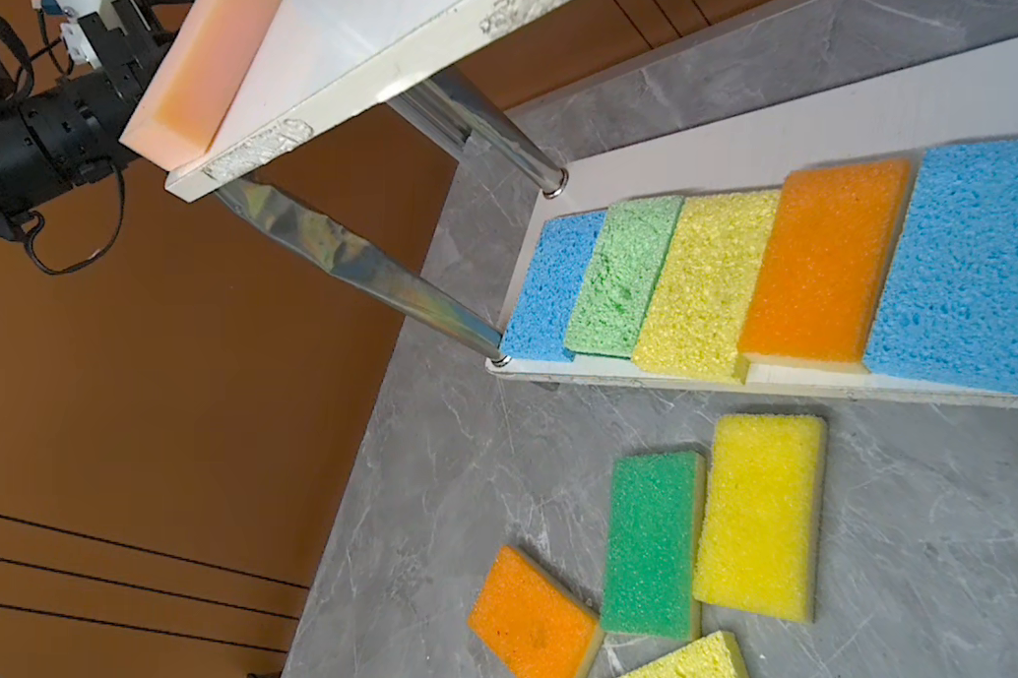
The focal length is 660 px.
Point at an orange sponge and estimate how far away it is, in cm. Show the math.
Position in the image: (537, 629)
Edges: (505, 662), (565, 592)
Span in pixels = √((565 - 505)² + (662 - 592)²) = 92 px
Actual span ≈ 7.0 cm
Distance from the camera = focal length × actual span / span in pixels = 660 × 7.0 / 92 = 50.2 cm
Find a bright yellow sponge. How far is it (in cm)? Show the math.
Position in the image: (753, 572)
Edges: (706, 511), (816, 520)
Span in pixels = √((816 - 706)² + (520 - 511)²) = 110 px
Actual span ≈ 6.7 cm
Distance from the camera = focal length × actual span / span in pixels = 660 × 6.7 / 110 = 40.2 cm
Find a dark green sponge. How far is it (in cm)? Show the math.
Position in the image: (655, 481)
Edges: (608, 539), (695, 546)
Span in pixels = √((695 - 608)² + (546 - 539)²) = 87 px
Actual span ≈ 6.4 cm
Distance from the camera = focal length × actual span / span in pixels = 660 × 6.4 / 87 = 48.6 cm
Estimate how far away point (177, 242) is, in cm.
74.3
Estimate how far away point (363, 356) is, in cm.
89.5
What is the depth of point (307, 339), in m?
0.843
